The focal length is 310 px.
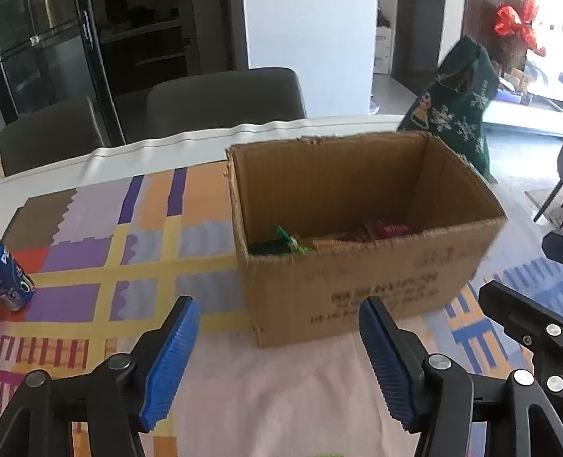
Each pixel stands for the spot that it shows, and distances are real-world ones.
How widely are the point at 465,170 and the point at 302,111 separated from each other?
19.27 inches

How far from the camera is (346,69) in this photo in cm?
131.1

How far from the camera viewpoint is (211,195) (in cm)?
48.3

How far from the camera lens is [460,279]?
272 mm

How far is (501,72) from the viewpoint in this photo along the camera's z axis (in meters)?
1.88

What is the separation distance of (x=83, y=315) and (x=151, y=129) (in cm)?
47.3

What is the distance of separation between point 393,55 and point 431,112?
342.1 cm

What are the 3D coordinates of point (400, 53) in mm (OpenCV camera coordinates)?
(1367, -2002, 2942)

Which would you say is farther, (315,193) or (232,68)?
(232,68)

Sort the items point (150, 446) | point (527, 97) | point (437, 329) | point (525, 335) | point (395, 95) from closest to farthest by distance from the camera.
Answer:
point (525, 335), point (150, 446), point (437, 329), point (527, 97), point (395, 95)

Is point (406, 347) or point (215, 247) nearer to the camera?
point (406, 347)

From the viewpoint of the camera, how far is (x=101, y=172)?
21.96 inches

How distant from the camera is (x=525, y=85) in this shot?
1.78 m

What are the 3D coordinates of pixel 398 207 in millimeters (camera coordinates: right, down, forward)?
(154, -27, 387)

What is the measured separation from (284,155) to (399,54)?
355.6 cm

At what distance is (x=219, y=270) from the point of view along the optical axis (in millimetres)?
375

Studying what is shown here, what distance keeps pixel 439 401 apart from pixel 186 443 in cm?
26.4

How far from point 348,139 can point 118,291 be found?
0.33 meters

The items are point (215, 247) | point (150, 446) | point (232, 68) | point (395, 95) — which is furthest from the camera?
point (395, 95)

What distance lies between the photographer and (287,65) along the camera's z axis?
1262 mm

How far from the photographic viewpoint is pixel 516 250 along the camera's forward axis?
1.226ft

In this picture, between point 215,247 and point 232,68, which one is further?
point 232,68

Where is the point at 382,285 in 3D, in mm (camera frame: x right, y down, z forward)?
(84, 47, 242)
